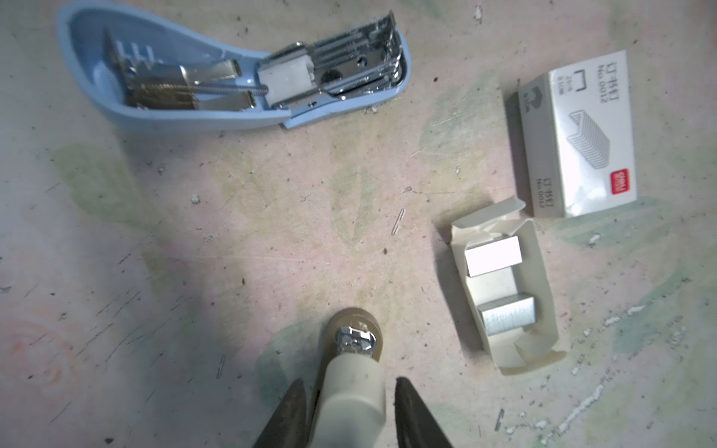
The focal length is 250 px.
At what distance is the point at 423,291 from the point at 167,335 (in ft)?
0.422

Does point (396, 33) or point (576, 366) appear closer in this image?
point (396, 33)

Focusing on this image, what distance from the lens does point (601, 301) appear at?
0.409 ft

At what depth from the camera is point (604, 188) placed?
0.101m

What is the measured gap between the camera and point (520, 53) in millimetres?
109

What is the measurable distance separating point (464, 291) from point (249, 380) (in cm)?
11.6

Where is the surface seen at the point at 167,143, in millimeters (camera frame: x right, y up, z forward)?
(-82, 42, 113)

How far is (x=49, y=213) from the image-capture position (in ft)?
0.385

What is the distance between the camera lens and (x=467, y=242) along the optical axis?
11.3cm

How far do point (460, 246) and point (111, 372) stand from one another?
0.183m

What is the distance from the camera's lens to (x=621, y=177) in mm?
101

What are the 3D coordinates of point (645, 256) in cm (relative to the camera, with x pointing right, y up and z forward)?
(14.4, -0.5, 12.2)

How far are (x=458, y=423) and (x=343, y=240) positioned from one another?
0.109 metres

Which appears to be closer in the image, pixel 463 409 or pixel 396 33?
pixel 396 33

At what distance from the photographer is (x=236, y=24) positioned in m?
0.107

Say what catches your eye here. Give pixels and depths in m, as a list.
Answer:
- staple box [578,135]: 0.099 m
- tray [543,271]: 0.112 m
- stapler [232,77]: 0.088 m

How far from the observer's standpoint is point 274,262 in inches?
4.76
